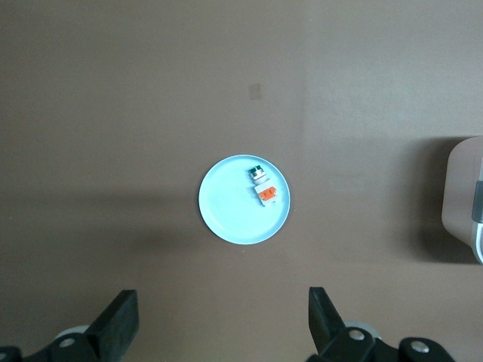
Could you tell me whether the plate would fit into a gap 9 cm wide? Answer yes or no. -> No
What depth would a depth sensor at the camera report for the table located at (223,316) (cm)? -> 64.2 cm
